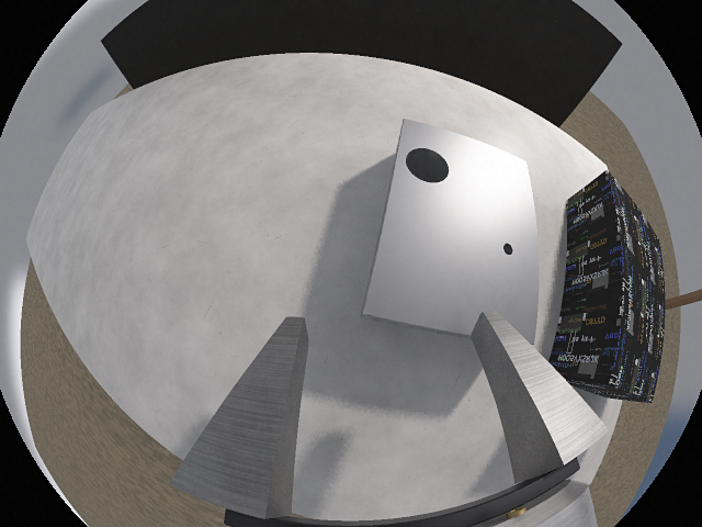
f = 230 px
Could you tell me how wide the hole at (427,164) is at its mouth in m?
0.031
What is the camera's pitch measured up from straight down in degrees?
15
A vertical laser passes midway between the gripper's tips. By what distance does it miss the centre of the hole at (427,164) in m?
0.109
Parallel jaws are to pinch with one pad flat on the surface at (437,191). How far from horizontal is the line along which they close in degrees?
90
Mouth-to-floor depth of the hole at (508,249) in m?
0.008
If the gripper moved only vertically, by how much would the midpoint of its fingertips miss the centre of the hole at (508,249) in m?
0.093
